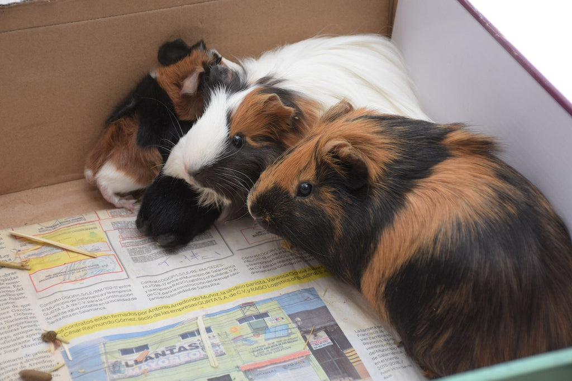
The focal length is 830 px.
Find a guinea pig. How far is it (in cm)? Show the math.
Position in the image: (282, 110)
Endpoints: (168, 174), (395, 48)
Size in the image = √((395 - 168)² + (174 - 48)²) = 260 px
Physical size ≈ 16.6 cm
Distance = focal length × physical size / size in the image = 830 × 16.6 / 260 = 53.0 cm
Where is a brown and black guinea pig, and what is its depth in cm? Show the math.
Position in the image: (149, 123)
Endpoints: (102, 195), (203, 42)
Size in the image = √((203 - 102)² + (195 - 42)²) = 183 px
Physical size ≈ 12.6 cm
Distance = focal length × physical size / size in the image = 830 × 12.6 / 183 = 57.1 cm
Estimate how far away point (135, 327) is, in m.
0.495
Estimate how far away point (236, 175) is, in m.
0.514
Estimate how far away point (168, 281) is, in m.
0.530
